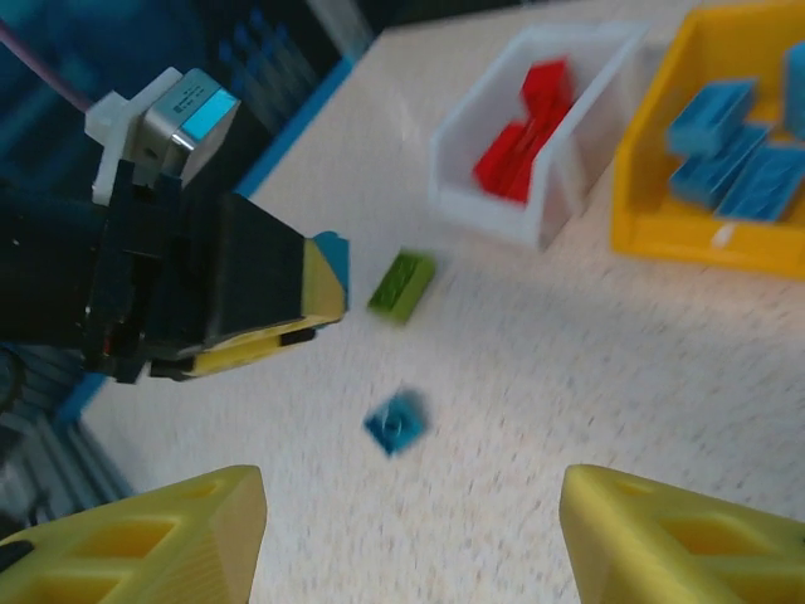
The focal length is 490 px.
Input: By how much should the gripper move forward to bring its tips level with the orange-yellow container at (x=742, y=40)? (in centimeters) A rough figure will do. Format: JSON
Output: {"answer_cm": 31}
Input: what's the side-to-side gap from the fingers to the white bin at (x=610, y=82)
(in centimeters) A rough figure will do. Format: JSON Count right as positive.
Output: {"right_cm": 14}
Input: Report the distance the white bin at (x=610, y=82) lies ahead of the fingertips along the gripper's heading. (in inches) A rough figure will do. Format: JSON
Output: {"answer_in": 12}
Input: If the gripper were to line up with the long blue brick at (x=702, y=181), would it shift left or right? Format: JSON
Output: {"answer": "right"}
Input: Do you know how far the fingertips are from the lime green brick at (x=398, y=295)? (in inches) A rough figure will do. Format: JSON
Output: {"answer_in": 13}
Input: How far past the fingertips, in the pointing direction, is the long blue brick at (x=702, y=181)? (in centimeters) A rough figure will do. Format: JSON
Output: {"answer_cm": 26}
